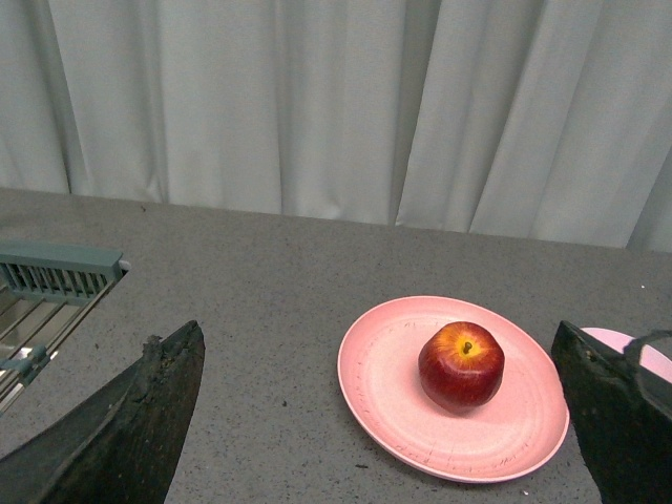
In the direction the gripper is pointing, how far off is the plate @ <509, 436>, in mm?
Measured along the approach axis, the fingertips are short of the plate @ <509, 436> by 177 millimeters.
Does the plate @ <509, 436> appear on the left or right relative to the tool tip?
Measured against the claw, the plate @ <509, 436> lies right.
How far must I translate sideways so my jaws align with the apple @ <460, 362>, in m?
To line the gripper up with the apple @ <460, 362>, it needs to move 0.103 meters right.
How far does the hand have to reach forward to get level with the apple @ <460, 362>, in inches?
Counting only the direction the gripper points, the apple @ <460, 362> is ahead of the jaw tips by 7.9 inches.
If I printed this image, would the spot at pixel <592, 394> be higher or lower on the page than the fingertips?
The spot at pixel <592, 394> is lower in the image.
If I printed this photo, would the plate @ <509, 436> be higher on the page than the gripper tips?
No.
